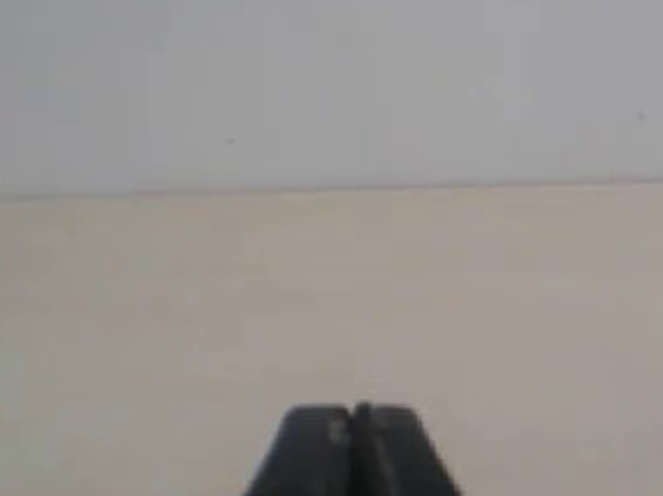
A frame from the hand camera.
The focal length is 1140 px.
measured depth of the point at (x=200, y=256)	62.8 centimeters
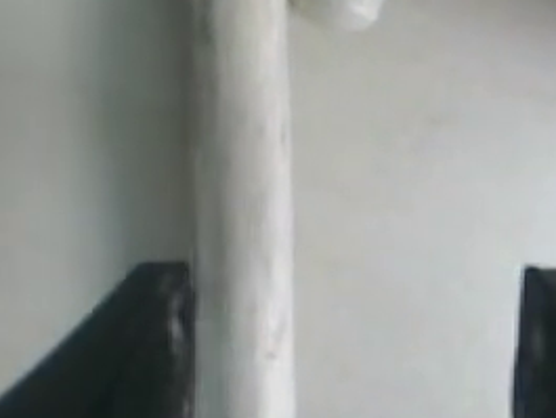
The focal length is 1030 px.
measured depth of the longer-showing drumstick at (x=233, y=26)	14.3 centimeters
